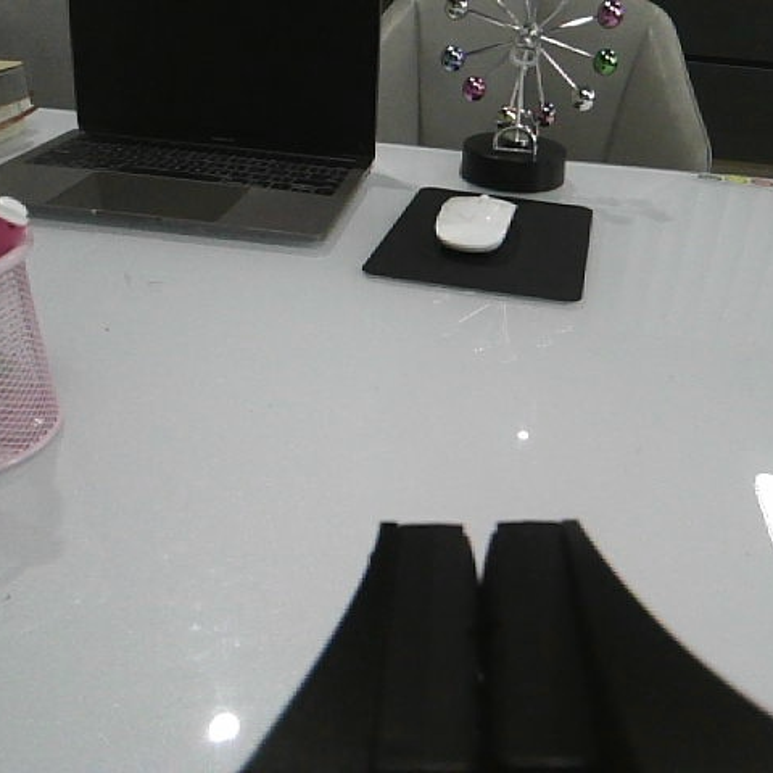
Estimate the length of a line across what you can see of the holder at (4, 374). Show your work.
True span ≈ 10.1 cm
Edges: (8, 253), (8, 466)
Span in pixels = 466 - 253 = 213 px
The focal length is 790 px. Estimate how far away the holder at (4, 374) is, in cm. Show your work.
Depth = focal length × true span / span in pixels = 790 × 10.1 / 213 = 37.5 cm
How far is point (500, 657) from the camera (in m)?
0.09
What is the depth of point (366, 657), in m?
0.08
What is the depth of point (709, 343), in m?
0.53
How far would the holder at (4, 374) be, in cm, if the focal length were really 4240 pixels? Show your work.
Depth = focal length × true span / span in pixels = 4240 × 10.1 / 213 = 201.1 cm
